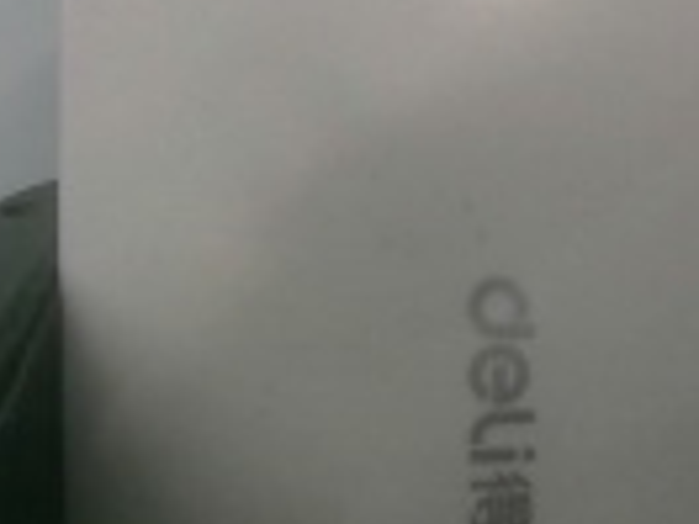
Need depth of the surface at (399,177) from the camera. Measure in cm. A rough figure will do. 8 cm
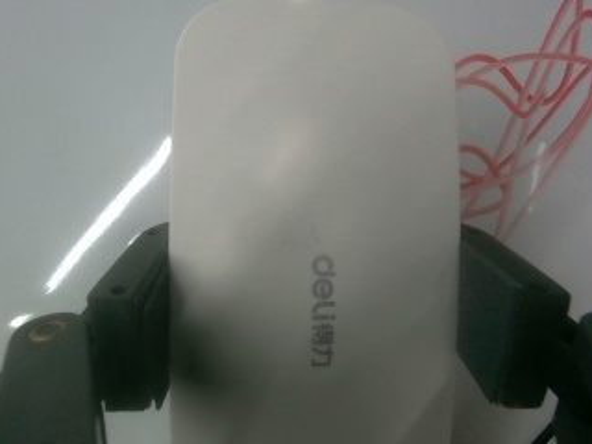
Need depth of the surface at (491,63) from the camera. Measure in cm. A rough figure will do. 12 cm
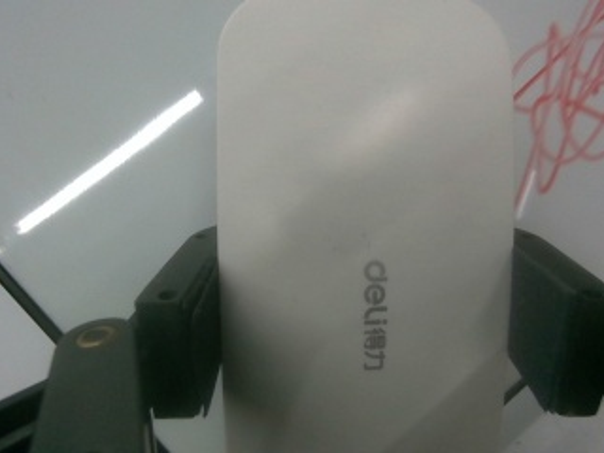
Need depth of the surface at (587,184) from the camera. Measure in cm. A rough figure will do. 13 cm
